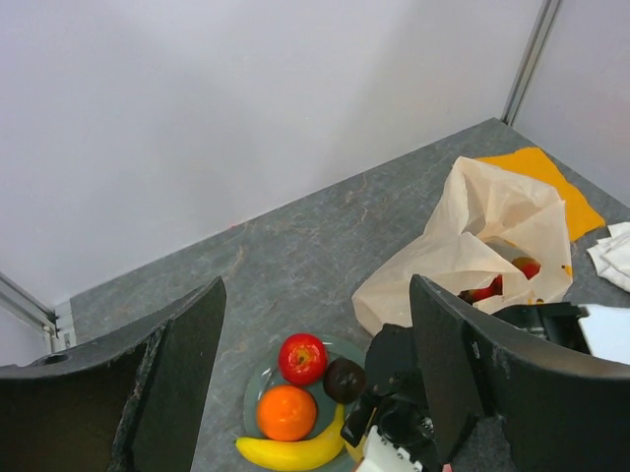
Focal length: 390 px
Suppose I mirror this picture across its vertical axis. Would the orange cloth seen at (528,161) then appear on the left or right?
left

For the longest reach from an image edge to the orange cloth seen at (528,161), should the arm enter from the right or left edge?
left

